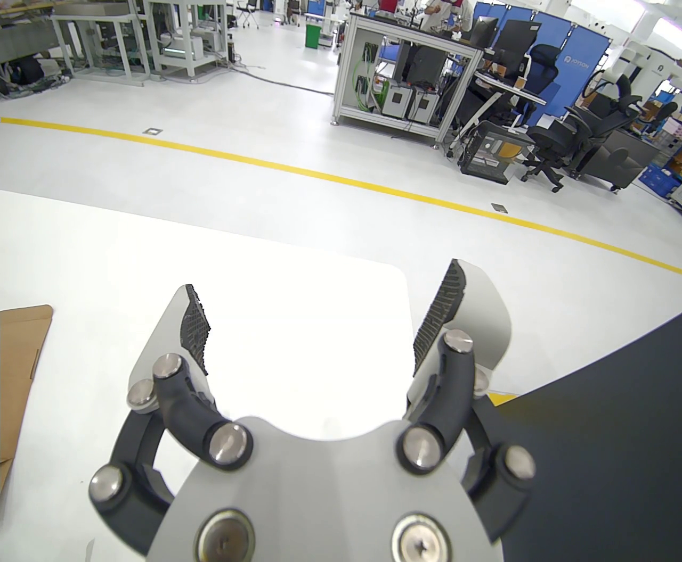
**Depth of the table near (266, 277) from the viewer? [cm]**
Estimated at 40.0 cm.

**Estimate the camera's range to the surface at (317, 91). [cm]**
Roughly 333.5 cm.

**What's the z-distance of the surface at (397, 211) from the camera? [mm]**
About 1772 mm from the camera.

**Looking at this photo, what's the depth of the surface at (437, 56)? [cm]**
About 259.5 cm.

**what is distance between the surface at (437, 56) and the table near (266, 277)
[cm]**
349.2 cm

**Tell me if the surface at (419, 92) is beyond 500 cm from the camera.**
no

